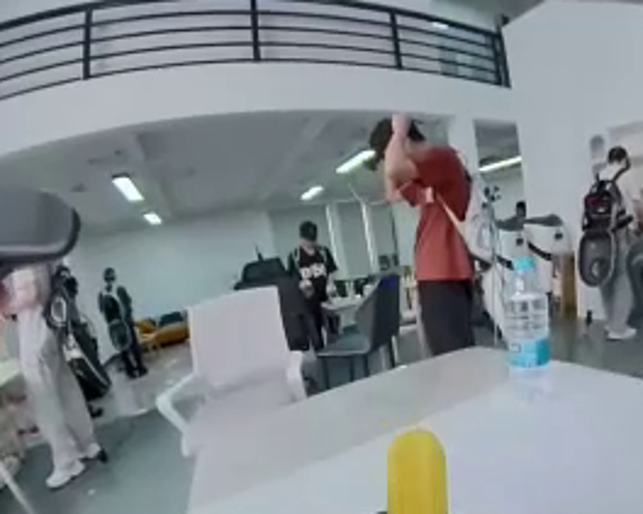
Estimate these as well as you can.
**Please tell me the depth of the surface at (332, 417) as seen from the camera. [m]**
about 0.6 meters

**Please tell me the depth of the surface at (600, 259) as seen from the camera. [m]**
about 2.3 meters

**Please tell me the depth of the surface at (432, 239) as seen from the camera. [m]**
about 1.5 meters

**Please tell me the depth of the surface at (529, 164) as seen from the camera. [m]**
about 3.8 meters

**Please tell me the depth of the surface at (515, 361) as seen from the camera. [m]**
about 0.5 meters

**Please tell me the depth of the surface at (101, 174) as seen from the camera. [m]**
about 4.4 meters

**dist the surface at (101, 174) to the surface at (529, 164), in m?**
about 5.0 meters

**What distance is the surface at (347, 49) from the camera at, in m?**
about 3.8 meters

